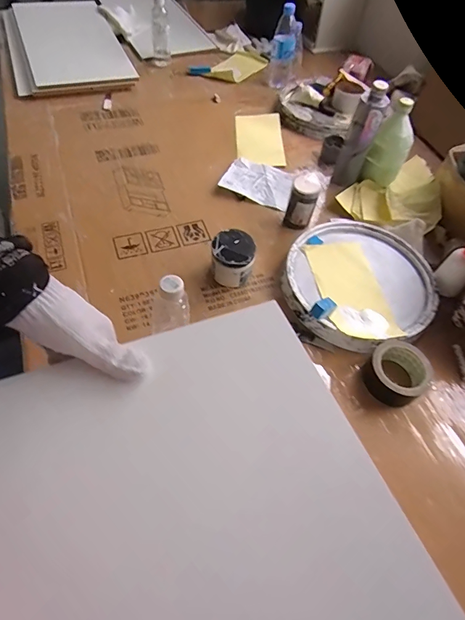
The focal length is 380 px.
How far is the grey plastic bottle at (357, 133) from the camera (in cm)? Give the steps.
Edge pixels: (384, 80), (339, 186)
Real size ≈ 26.4 cm
Apparent size = sqrt((384 - 339)^2 + (186 - 80)^2) = 115 px
Distance from the camera = focal length * real size / apparent size = 380 * 26.4 / 115 = 87.2 cm
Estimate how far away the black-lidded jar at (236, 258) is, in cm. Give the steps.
Edge pixels: (233, 229), (233, 288)
Real size ≈ 11.6 cm
Apparent size = 288 - 229 = 59 px
Distance from the camera = focal length * real size / apparent size = 380 * 11.6 / 59 = 74.7 cm
